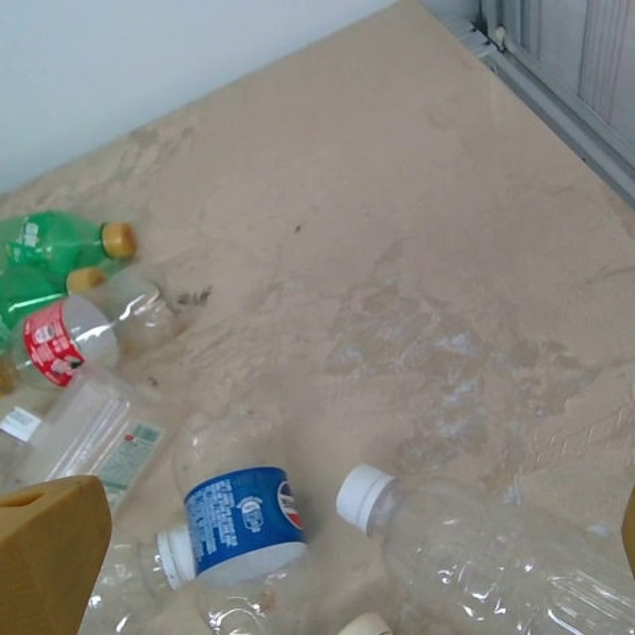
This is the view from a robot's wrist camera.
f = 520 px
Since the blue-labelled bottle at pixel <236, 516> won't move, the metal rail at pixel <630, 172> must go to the left in the image to meet it.
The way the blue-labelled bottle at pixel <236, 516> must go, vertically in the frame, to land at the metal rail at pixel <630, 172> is up.
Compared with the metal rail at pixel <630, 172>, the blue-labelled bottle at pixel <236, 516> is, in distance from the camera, closer.
